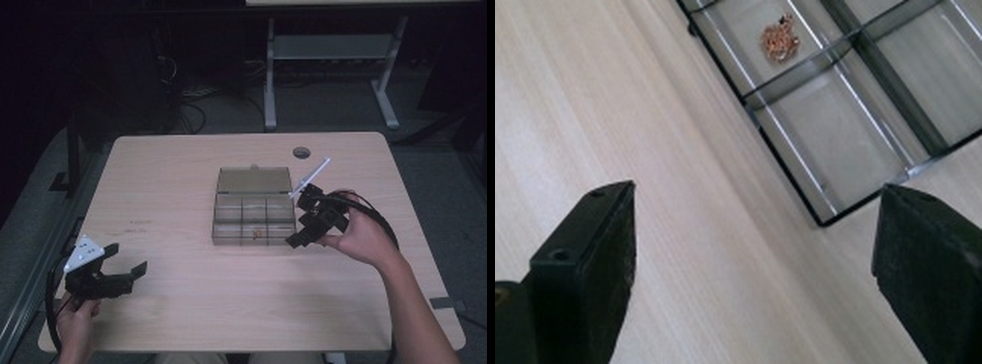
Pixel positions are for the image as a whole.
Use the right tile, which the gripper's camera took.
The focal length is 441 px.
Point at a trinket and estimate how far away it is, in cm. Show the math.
Pixel: (781, 41)
Endpoints: (769, 24), (792, 55)
Span in pixels = sqrt((792 - 769)^2 + (55 - 24)^2) = 39 px
Physical span: about 1.9 cm
Distance = focal length * physical span / span in pixels = 441 * 1.9 / 39 = 21.5 cm
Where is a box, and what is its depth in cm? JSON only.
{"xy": [821, 130], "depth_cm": 20.1}
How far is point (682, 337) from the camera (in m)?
0.19
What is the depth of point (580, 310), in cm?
6.8
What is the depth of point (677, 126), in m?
0.21
